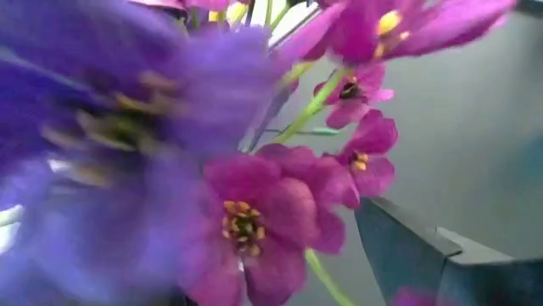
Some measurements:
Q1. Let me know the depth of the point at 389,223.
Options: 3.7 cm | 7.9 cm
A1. 7.9 cm

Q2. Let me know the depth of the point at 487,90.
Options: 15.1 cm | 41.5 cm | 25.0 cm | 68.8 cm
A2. 41.5 cm

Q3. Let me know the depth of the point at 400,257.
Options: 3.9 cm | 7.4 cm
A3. 7.4 cm

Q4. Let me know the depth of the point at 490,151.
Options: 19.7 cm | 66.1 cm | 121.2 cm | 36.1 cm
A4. 36.1 cm

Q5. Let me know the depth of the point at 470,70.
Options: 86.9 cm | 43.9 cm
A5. 43.9 cm

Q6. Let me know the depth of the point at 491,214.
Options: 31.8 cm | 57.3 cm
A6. 31.8 cm

